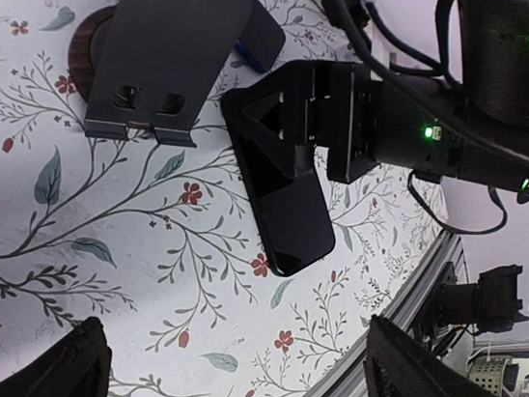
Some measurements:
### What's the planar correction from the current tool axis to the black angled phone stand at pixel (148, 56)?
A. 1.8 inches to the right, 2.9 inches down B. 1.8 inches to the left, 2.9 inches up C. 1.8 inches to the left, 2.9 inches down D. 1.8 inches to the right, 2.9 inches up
B

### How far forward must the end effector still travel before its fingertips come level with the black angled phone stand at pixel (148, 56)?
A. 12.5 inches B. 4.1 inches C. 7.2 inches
B

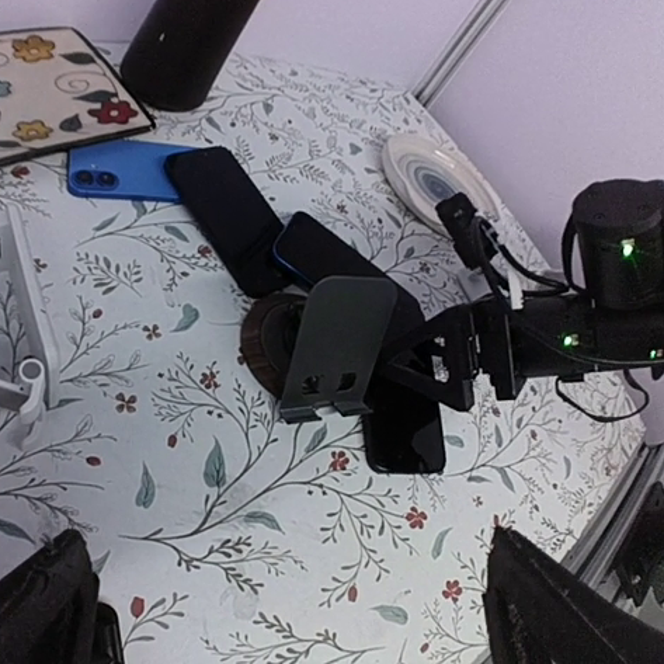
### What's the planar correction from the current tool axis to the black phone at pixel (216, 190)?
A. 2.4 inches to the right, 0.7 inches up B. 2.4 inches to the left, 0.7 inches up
B

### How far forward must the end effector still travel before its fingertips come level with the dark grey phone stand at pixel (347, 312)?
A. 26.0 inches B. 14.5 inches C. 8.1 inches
C

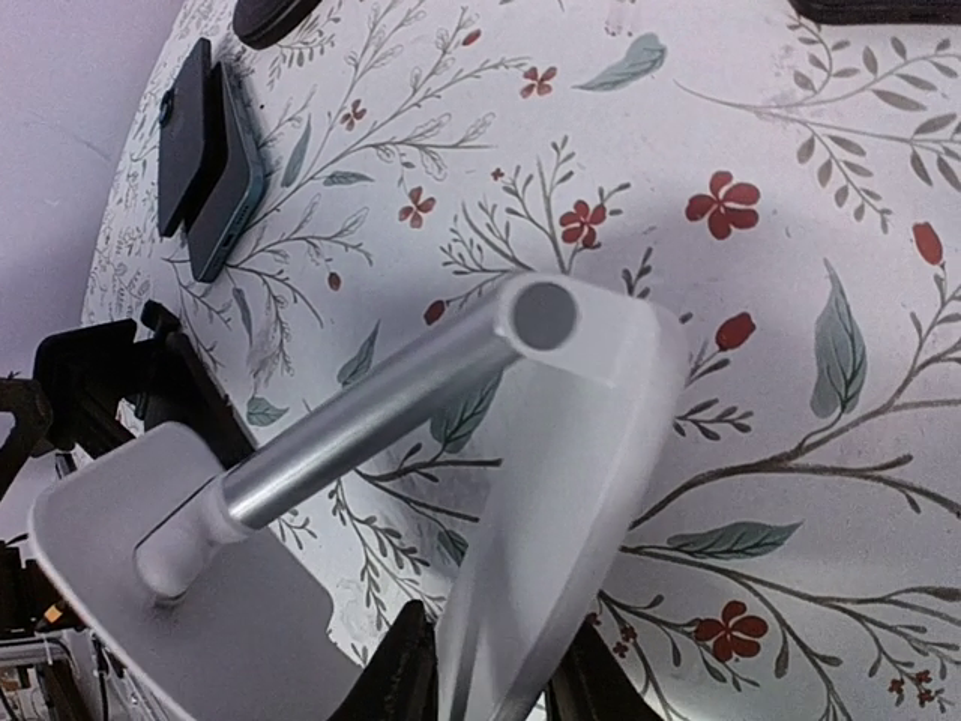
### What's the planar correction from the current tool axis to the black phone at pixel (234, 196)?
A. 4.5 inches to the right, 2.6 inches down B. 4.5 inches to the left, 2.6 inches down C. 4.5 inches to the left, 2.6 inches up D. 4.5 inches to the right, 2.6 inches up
C

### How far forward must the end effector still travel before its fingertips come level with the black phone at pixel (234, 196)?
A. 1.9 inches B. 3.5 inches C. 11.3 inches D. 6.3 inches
D

